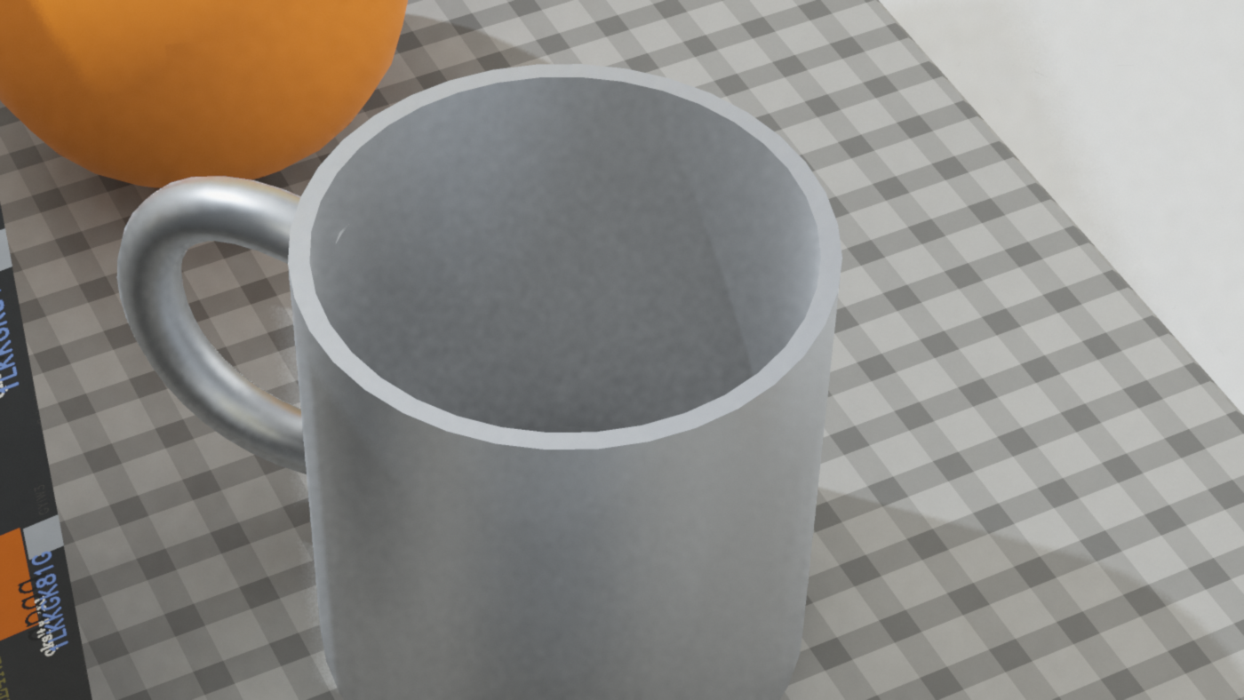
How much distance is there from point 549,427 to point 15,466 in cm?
13.0

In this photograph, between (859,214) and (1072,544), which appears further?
(859,214)

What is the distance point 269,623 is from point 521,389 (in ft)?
0.188

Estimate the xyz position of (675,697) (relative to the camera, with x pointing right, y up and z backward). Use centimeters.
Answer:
(0.8, -5.1, -42.6)

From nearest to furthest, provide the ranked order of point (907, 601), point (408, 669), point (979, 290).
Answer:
point (408, 669) < point (907, 601) < point (979, 290)

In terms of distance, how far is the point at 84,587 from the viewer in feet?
1.534

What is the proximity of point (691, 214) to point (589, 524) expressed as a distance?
0.071 m

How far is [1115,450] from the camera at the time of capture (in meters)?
0.493

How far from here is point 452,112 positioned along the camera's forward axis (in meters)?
0.432

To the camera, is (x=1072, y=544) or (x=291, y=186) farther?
(x=291, y=186)

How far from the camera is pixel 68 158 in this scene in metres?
0.516

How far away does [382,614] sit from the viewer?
422mm

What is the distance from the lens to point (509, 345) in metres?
0.473

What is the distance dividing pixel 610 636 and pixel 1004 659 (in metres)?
0.081

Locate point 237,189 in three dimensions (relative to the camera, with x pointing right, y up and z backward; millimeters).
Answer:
(-57, 24, -427)

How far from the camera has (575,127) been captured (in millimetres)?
440

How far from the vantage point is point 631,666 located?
417mm
